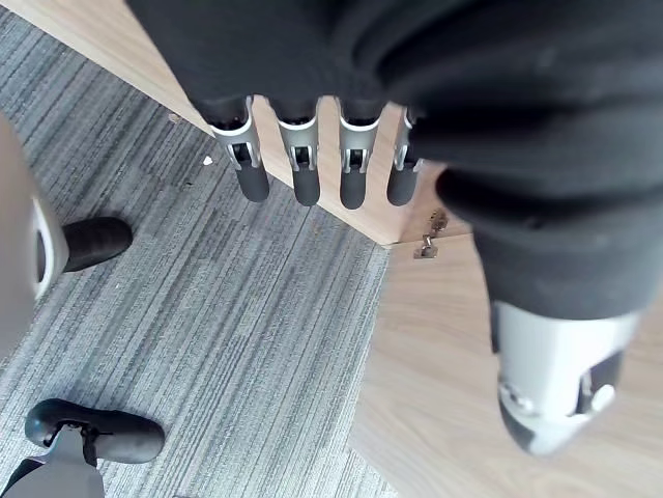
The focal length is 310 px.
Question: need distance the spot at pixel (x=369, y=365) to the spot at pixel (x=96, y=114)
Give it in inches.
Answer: 26 in.

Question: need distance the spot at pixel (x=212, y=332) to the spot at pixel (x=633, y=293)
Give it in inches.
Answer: 24 in.

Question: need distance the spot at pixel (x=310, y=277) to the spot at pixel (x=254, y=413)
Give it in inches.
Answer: 11 in.

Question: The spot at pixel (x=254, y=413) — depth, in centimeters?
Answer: 60 cm.

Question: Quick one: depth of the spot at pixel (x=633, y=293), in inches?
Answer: 2 in.

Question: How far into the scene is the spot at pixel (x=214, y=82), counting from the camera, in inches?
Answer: 3 in.

